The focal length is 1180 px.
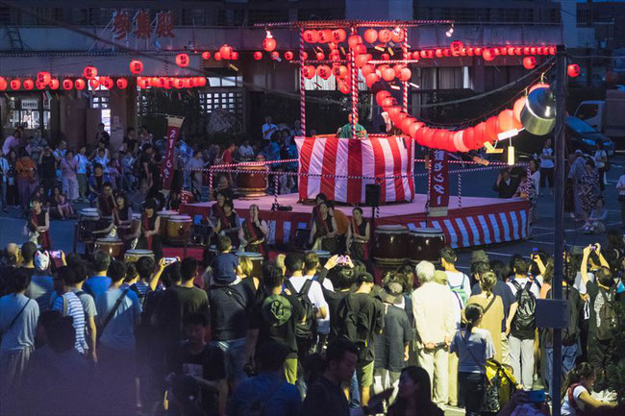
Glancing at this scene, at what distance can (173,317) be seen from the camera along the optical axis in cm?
1039

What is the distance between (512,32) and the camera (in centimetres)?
4825

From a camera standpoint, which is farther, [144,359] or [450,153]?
[450,153]

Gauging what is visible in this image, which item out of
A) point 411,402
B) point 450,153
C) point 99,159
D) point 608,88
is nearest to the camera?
point 411,402

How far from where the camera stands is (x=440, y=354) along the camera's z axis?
39.3ft

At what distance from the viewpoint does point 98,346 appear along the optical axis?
35.9ft

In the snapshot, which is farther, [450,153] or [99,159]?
[450,153]

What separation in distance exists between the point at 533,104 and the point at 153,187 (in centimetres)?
1692

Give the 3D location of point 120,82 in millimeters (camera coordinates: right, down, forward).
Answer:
(-6031, -3960, 37219)

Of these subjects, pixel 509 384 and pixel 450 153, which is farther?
pixel 450 153

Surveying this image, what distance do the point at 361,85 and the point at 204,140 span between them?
24.0ft

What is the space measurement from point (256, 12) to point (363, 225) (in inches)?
1098

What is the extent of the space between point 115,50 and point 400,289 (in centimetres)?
2743

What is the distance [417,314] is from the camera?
462 inches

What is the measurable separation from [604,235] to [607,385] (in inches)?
537

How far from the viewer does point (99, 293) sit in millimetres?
11383

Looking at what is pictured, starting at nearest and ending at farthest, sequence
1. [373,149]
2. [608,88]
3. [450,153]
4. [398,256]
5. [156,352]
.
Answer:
[156,352] → [398,256] → [373,149] → [450,153] → [608,88]

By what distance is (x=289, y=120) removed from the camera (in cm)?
4344

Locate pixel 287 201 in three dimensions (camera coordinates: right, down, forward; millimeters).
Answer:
(-502, -133, 23344)

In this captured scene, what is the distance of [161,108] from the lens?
40781 millimetres

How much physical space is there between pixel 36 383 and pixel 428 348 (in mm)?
4403

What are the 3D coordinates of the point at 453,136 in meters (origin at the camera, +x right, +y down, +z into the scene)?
(2.41, -1.22, 20.28)

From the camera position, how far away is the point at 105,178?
2923 cm
